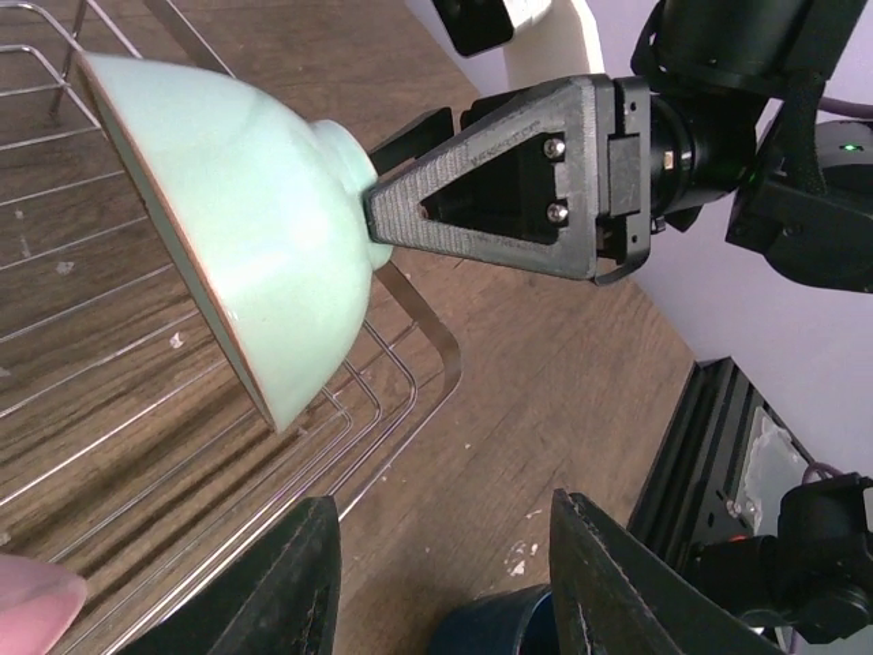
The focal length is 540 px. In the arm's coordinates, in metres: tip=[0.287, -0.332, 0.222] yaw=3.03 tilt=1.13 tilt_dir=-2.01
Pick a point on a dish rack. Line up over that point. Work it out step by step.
Dish rack: pixel (143, 471)
Spot straight below the gripper: (192, 626)
Gap right in the image: about -0.038 m
Gap up in the image: about 0.065 m
Image right, in the arm's axes = (cos(yaw), sin(yaw)) = (cos(3.03), sin(3.03)) = (-0.994, 0.111)
Image up, in the arm's axes = (-sin(yaw), cos(yaw)) = (-0.111, -0.994)
Move = gap right * image right + gap up * image up = -0.038 * (-0.994, 0.111) + 0.065 * (-0.111, -0.994) = (0.031, -0.069) m
Target = tip + move = (0.287, -0.332) + (0.031, -0.069) = (0.318, -0.401) m
Length of the move = sqrt(0.031^2 + (-0.069)^2) = 0.076 m
Lined up already (within 0.02 m)? 0.076 >= 0.02, so no
